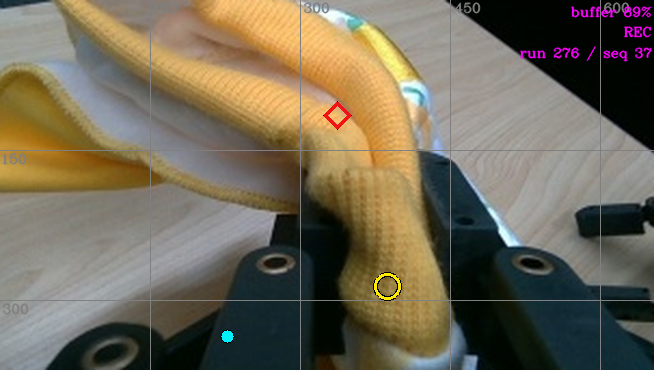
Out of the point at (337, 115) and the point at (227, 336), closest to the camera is the point at (227, 336).
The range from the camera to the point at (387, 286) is 2.8 inches.
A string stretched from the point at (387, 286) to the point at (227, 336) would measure 1.0 inches.
